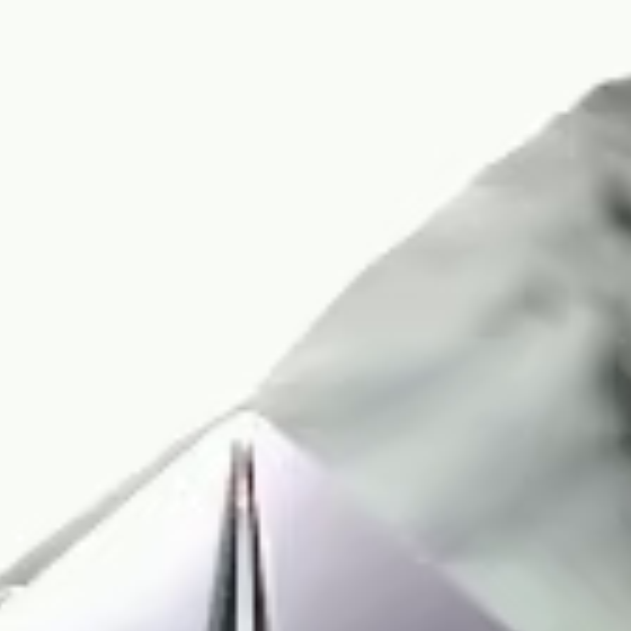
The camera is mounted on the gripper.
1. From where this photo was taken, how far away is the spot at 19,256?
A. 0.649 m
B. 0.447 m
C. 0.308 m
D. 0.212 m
C
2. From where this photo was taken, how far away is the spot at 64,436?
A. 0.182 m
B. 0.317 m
B
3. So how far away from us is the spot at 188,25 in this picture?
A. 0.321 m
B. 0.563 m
A
